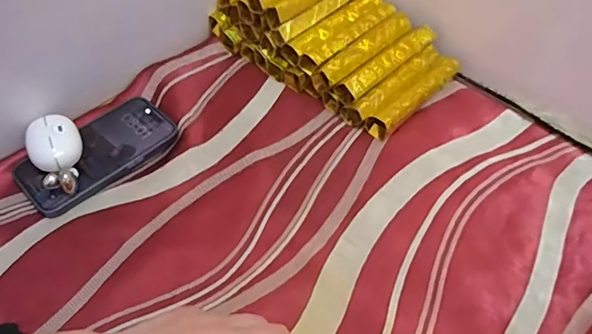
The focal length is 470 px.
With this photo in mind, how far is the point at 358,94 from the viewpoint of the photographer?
46.4 cm

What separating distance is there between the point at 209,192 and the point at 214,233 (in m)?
0.045

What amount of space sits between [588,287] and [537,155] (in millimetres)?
131

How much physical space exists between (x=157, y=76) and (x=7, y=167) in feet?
0.566

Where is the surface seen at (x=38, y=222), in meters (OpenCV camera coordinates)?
(-0.217, 0.046, 0.367)

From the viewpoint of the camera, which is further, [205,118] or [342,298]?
[205,118]

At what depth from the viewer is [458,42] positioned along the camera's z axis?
22.07 inches

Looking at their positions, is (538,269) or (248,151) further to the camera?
(248,151)

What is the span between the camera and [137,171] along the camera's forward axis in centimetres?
41.3

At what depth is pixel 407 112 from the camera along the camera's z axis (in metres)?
0.480

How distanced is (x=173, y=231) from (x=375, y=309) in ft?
0.561

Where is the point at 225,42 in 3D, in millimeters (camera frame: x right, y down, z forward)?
(-82, -140, 535)

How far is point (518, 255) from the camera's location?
40.3cm

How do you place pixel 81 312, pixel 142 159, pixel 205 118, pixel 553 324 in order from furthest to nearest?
pixel 205 118 → pixel 142 159 → pixel 553 324 → pixel 81 312

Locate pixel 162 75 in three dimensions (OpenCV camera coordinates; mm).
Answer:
(-140, -95, 481)

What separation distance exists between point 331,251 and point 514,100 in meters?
0.267

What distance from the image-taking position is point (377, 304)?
0.357m

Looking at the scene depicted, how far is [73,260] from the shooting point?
1.148 ft

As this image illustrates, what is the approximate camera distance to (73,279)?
0.339 meters

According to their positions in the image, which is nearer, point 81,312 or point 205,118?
point 81,312

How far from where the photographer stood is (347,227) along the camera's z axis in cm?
39.9

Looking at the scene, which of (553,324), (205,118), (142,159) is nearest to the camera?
(553,324)

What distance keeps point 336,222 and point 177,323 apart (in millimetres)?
176
